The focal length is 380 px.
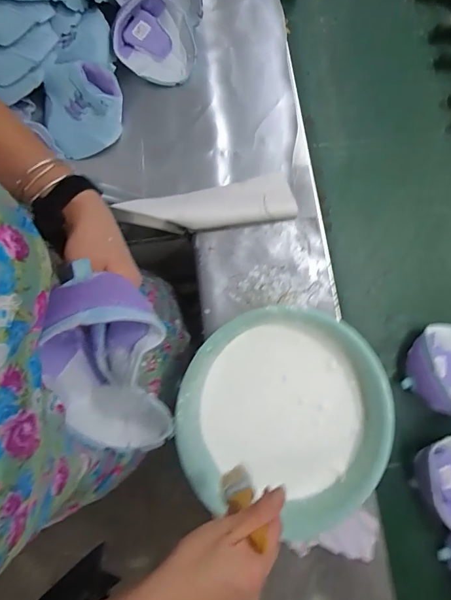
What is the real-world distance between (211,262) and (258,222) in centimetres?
11.6

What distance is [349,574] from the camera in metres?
0.699

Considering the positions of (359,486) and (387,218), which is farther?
(387,218)

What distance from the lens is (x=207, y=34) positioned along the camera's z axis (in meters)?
0.753

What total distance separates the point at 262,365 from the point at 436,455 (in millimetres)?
334

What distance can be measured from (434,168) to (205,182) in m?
0.470

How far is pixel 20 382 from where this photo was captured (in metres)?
0.271

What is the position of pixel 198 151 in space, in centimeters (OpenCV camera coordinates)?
(-5.0, -29.4, 72.1)

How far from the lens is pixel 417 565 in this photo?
712 millimetres

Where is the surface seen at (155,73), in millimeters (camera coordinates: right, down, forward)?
(-137, -454, 718)

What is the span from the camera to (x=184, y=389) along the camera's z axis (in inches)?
23.52

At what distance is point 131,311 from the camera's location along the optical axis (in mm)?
323

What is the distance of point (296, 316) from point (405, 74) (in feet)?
1.936

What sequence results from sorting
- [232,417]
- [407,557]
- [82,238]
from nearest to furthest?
[82,238]
[232,417]
[407,557]

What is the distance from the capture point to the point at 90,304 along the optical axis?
12.62 inches

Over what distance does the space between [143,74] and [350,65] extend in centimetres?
43.8

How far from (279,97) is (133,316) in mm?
595

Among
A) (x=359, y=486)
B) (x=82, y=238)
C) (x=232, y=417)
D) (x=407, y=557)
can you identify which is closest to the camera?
(x=82, y=238)

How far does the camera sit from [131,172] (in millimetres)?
727

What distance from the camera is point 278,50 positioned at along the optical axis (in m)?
0.699

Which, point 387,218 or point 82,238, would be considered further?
point 387,218

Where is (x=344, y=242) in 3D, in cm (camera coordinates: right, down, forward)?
(23.6, -11.6, 71.6)

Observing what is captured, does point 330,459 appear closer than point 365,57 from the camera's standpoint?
Yes
